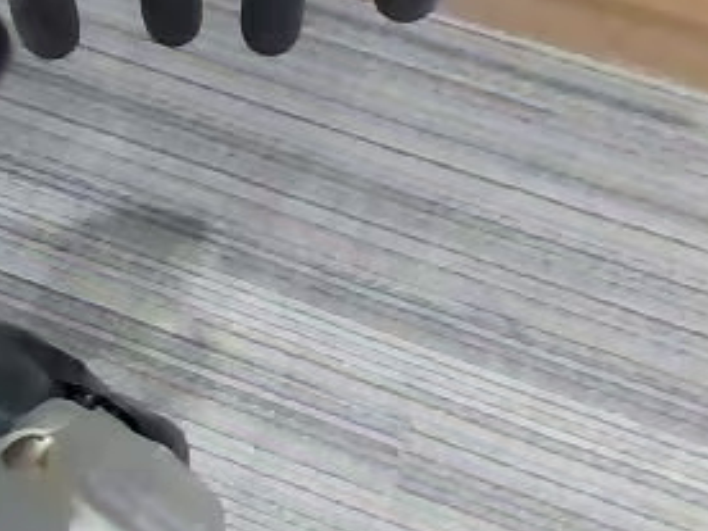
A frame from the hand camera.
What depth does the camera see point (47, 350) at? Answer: around 535 millimetres
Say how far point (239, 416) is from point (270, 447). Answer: around 28 millimetres
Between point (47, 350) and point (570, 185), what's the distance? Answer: around 384 millimetres
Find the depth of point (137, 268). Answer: around 566 millimetres
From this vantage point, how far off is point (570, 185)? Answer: around 621 millimetres
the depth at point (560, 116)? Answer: around 626 millimetres
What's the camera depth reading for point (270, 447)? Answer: around 566 millimetres
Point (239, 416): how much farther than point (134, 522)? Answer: around 283 millimetres
